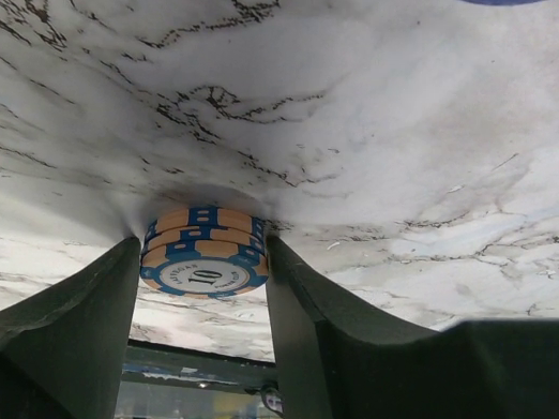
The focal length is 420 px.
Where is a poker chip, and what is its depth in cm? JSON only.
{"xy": [202, 269], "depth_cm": 12.8}
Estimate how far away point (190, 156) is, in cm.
10.5
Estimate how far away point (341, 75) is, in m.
0.083
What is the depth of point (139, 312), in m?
0.223
